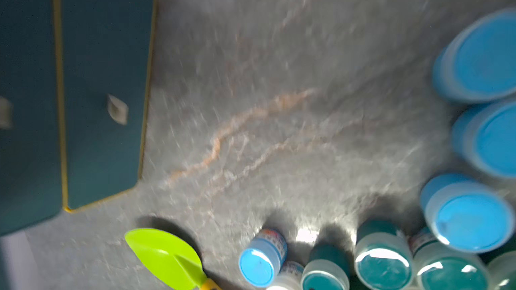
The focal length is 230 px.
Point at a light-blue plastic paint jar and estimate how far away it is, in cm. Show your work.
Position in the image: (493, 59)
Edges: (470, 25), (515, 91)
Apparent size = sqrt((515 - 470)^2 + (91 - 25)^2) = 80 px
Physical size: about 3.4 cm
Depth = focal length * physical size / apparent size = 230 * 3.4 / 80 = 9.8 cm
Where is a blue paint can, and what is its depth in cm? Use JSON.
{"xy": [471, 219], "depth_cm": 11.6}
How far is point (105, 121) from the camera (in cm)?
19.7
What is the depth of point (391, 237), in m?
0.145
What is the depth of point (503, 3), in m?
0.118
